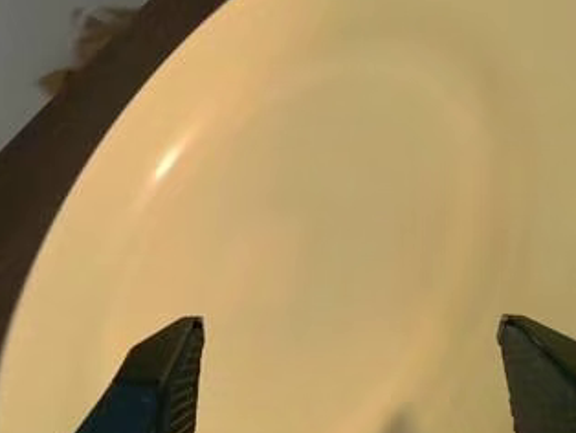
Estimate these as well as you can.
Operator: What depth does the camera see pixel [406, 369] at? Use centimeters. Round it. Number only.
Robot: 15
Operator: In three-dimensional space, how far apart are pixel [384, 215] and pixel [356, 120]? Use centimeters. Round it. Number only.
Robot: 4
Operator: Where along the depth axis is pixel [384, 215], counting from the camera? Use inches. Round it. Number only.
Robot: 7
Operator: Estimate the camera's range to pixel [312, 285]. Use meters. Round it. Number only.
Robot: 0.19
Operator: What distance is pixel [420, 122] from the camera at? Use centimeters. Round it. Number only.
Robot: 19
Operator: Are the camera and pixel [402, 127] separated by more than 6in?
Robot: yes
